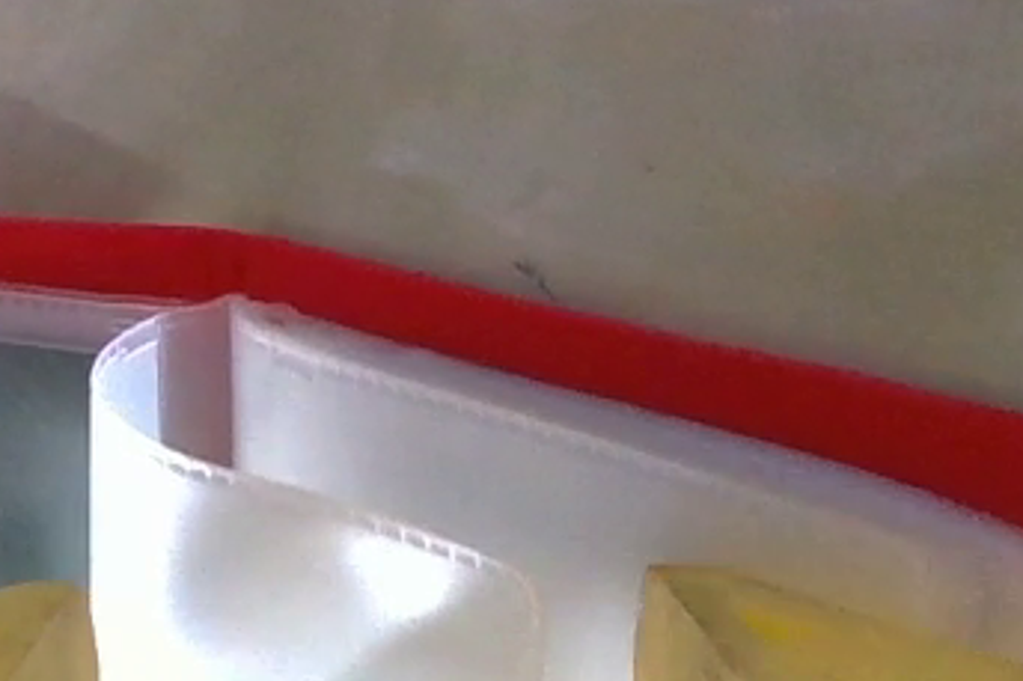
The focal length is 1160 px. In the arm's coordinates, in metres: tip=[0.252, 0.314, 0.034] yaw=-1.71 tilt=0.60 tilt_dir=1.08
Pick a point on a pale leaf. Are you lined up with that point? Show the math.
Pale leaf: pixel (352, 459)
Spot straight below the gripper: (382, 614)
Error right in the image ≈ -0.009 m
Error up in the image ≈ 0.008 m
Image right, in the arm's axes = (cos(yaw), sin(yaw)) = (cos(-1.71), sin(-1.71)) = (-0.139, -0.990)
Image up, in the arm's axes = (-sin(yaw), cos(yaw)) = (0.990, -0.139)
Move = error right × image right + error up × image up = -0.009 × (-0.139, -0.990) + 0.008 × (0.990, -0.139) = (0.009, 0.008) m
Target = tip + move = (0.252, 0.314) + (0.009, 0.008) = (0.261, 0.322) m
Distance to move = √(0.009² + 0.008²) = 0.012 m
Lined up (within 0.02 m)? 0.012 < 0.02, so yes
